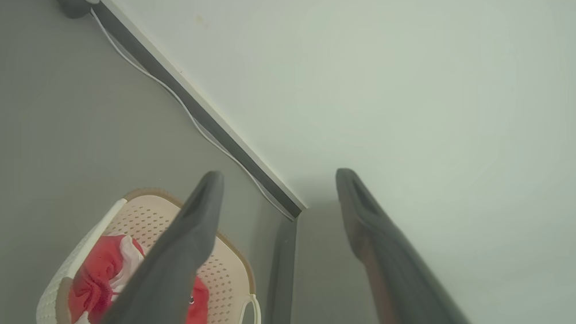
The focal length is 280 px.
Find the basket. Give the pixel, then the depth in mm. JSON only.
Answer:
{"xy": [147, 219], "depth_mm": 480}

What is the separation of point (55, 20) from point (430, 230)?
1.276m

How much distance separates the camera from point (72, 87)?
0.557m

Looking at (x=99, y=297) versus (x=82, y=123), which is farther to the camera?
(x=82, y=123)

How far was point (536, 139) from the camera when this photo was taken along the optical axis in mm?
735

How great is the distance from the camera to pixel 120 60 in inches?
27.11

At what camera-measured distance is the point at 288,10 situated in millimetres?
625

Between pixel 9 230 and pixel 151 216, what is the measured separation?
0.642ft

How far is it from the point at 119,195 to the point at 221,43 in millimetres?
427

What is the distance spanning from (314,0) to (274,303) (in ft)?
2.564

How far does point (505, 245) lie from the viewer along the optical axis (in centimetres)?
103.3

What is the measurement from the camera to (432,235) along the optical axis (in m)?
1.057

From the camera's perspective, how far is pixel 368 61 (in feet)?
2.220

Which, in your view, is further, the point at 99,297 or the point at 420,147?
the point at 420,147

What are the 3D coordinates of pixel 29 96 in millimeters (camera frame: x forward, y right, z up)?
(482, -469, 119)

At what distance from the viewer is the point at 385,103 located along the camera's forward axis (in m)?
0.741

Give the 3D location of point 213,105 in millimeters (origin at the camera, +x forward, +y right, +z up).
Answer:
(818, -215, 165)

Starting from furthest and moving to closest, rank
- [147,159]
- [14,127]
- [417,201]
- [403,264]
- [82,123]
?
1. [417,201]
2. [147,159]
3. [82,123]
4. [14,127]
5. [403,264]
